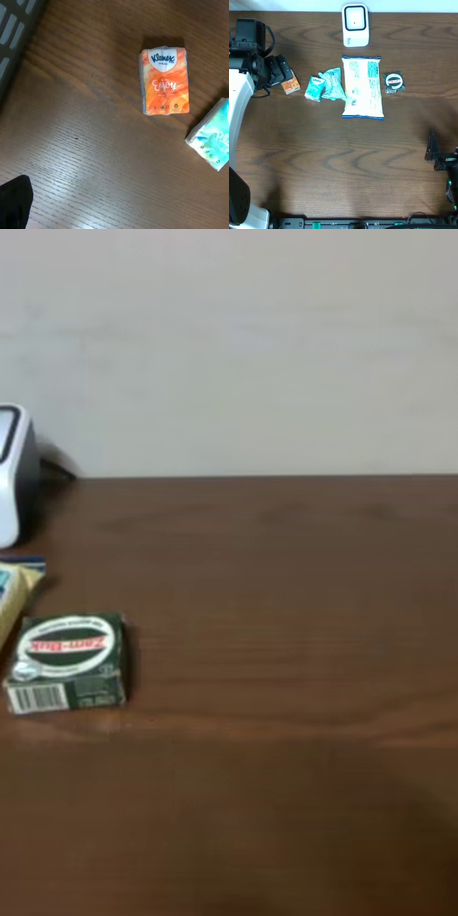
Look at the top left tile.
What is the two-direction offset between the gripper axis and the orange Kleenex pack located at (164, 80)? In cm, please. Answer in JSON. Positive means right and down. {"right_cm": 3.7, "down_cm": -0.4}
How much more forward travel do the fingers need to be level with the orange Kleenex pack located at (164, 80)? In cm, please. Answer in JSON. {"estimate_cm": 15.4}
